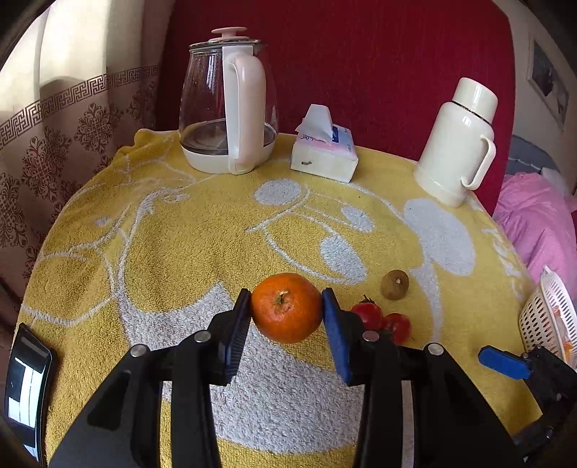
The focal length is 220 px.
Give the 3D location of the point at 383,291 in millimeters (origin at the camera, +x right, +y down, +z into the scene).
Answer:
(85, 47, 175)

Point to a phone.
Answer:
(27,385)

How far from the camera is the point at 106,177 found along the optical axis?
0.739 feet

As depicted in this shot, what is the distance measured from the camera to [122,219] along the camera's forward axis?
193mm

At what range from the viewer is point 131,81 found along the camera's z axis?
0.44 m

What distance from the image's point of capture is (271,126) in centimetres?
30.6

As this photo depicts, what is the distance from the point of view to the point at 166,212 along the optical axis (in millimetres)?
210

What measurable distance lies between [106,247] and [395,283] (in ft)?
0.90

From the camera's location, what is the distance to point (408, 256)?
0.22 metres

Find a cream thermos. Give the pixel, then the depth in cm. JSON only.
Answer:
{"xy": [456, 144], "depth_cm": 26.7}

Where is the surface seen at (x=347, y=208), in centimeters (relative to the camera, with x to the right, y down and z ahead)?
(7.3, -3.5, 25.5)

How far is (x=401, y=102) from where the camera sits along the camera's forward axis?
66.5 cm

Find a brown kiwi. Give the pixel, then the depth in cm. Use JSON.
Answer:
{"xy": [395, 284], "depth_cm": 16.9}

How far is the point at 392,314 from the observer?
0.490 feet

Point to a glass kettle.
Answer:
(229, 115)

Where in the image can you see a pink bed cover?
(541, 223)

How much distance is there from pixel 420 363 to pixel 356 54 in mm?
914

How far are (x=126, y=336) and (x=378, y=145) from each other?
0.92 metres

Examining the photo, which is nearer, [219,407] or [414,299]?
[219,407]

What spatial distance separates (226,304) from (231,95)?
206 mm

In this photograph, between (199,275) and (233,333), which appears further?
(199,275)

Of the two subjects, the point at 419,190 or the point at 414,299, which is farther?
the point at 419,190

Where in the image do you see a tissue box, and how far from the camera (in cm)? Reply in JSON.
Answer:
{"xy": [325, 151], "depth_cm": 28.4}
